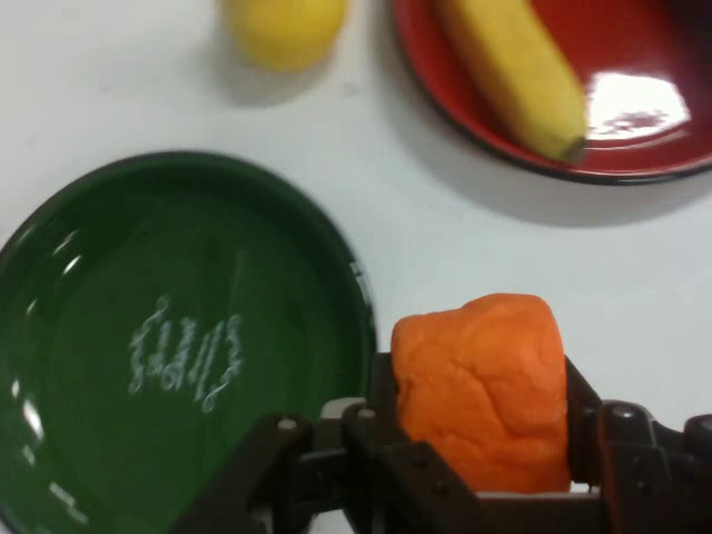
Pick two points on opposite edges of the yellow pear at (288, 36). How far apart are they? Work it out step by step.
Real span ≈ 5.7 cm
Opposite edges: (231, 36), (337, 36)
Span in pixels = 337 − 231 = 106 px
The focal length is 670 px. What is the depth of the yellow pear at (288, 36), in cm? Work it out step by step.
Distance from the camera = focal length × real span ÷ span in pixels = 670 × 5.7 ÷ 106 = 36.0 cm
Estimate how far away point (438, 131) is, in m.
0.385
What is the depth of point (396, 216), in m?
0.378
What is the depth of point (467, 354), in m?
0.151
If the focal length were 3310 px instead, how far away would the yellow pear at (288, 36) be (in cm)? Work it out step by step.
Distance from the camera = focal length × real span ÷ span in pixels = 3310 × 5.7 ÷ 106 = 178.0 cm
